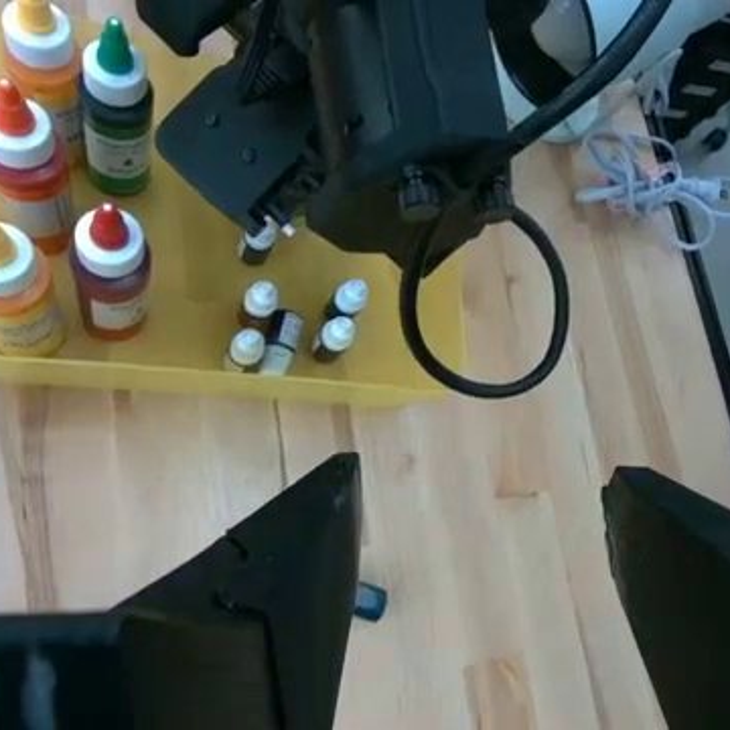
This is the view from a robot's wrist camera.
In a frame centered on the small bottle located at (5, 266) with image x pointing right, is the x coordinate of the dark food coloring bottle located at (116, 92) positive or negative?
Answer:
Positive.
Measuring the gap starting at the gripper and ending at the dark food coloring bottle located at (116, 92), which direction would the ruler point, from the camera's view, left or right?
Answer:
Left.
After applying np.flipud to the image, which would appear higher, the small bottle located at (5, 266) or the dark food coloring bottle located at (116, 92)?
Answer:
The small bottle.
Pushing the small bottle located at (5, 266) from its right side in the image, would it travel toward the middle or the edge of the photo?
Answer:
The edge.
